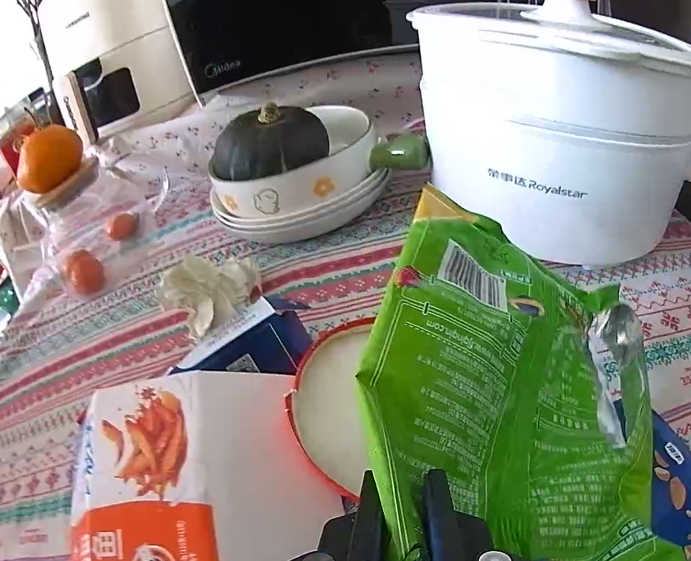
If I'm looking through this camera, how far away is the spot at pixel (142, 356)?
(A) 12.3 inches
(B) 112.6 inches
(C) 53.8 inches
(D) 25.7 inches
(A)
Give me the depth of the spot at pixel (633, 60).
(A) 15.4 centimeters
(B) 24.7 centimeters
(A)
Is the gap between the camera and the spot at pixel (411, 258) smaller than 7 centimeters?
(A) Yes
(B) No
(B)
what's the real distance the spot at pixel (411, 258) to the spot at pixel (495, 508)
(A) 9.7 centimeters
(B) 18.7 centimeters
(A)
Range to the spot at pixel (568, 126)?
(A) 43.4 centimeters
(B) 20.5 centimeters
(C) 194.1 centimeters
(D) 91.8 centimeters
(B)
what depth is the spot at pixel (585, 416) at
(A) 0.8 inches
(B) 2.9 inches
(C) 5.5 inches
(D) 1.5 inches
(C)
